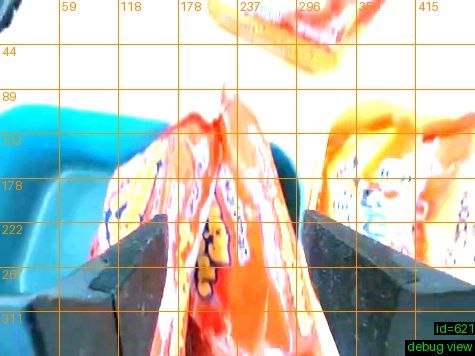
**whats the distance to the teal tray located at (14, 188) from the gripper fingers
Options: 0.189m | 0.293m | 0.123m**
0.189m

